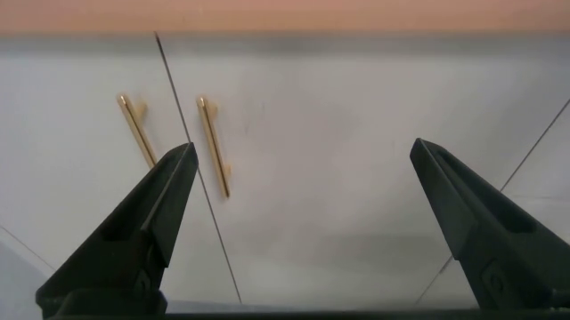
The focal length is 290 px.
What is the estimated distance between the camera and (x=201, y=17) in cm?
21.9

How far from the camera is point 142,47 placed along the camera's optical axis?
0.768 feet

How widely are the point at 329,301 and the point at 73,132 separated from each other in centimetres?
60.8

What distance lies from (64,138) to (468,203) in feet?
1.237

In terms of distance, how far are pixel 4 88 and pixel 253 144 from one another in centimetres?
24.1

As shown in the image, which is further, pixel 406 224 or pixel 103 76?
pixel 406 224

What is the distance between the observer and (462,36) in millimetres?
213

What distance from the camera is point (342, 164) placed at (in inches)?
12.74

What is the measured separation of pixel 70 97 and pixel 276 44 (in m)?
0.207

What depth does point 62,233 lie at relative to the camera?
0.478 m

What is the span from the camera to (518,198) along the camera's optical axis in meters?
0.355

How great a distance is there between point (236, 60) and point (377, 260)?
1.352 feet

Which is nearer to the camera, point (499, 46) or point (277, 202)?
point (499, 46)

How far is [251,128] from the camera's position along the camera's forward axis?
0.292 metres

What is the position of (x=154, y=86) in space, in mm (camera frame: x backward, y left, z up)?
(-261, 117, 68)

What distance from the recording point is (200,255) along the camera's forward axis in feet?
1.685

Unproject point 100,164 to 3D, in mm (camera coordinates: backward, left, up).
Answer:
(-344, 220, -3)

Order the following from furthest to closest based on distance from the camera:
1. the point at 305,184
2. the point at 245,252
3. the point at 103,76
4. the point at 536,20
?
the point at 245,252, the point at 305,184, the point at 103,76, the point at 536,20

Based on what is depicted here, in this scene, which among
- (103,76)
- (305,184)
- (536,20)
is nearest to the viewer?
(536,20)

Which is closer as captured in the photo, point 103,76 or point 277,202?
point 103,76

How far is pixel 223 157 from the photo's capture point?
324mm

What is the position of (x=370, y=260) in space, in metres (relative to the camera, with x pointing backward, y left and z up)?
(-0.492, -0.150, -0.169)

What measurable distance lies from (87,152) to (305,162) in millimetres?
250
